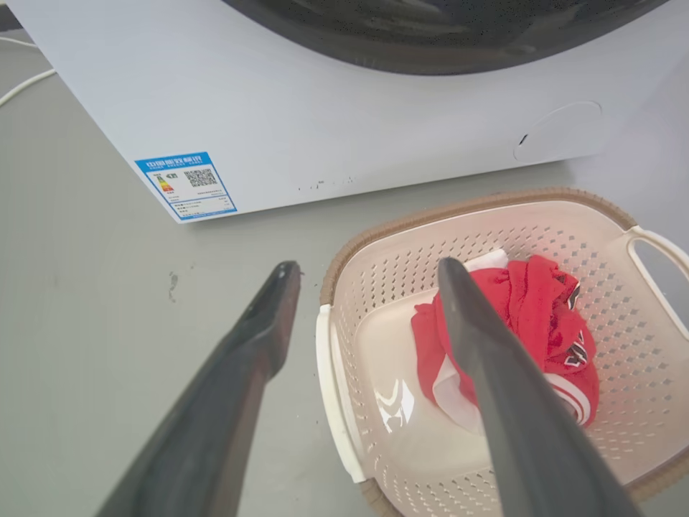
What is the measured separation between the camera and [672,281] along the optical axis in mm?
419

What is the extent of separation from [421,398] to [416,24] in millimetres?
353

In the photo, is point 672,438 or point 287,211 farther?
point 287,211

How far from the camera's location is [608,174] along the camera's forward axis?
1.647ft

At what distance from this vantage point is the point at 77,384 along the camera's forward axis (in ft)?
1.376

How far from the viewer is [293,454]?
14.56 inches

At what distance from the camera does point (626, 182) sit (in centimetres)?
49.4

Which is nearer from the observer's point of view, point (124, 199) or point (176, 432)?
point (176, 432)

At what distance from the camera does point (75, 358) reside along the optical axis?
43.3cm

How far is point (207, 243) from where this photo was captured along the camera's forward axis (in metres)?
0.489

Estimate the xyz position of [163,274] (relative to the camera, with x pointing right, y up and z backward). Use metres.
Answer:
(-0.230, -0.020, -0.473)

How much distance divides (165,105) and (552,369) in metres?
0.420

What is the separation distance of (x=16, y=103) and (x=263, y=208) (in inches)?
22.07

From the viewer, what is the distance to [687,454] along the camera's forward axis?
0.213 m

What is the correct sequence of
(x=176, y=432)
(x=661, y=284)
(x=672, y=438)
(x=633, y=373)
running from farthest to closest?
(x=661, y=284) > (x=633, y=373) > (x=672, y=438) > (x=176, y=432)

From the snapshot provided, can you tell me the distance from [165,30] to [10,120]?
59.0 cm

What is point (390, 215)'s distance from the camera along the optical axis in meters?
0.490

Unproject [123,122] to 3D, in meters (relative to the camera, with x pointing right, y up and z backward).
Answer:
(-0.193, 0.119, -0.317)

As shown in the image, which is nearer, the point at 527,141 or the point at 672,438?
the point at 672,438

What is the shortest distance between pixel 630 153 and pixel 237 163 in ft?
1.972

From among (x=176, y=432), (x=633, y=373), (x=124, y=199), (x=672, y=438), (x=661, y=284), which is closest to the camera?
(x=176, y=432)

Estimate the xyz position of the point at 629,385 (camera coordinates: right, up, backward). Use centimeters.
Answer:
(27.7, -12.5, -31.4)

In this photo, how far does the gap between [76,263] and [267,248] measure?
0.252 metres
